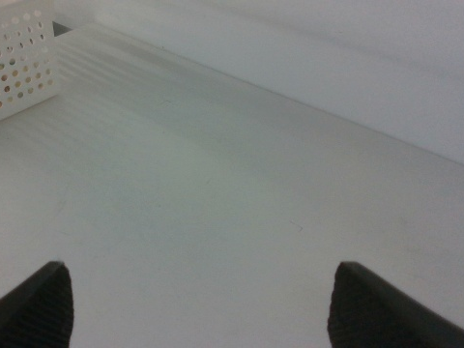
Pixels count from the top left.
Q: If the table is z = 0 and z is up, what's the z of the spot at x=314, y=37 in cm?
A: Measured up from the table, the spot at x=314, y=37 is at 9.6 centimeters.
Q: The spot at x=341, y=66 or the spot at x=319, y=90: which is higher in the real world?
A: The one that's higher is the spot at x=341, y=66.
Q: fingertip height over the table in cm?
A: To bring its tips level with the table, the hand must descend 23.2 centimeters.
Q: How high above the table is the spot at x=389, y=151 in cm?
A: The spot at x=389, y=151 is 0.0 centimeters above the table.
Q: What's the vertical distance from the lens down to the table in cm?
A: The camera is 33.3 centimeters above the table.
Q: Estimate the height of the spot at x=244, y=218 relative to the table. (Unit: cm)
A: Measured up from the table, the spot at x=244, y=218 is at 0.0 centimeters.
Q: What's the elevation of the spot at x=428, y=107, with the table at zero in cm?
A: Measured up from the table, the spot at x=428, y=107 is at 5.2 centimeters.
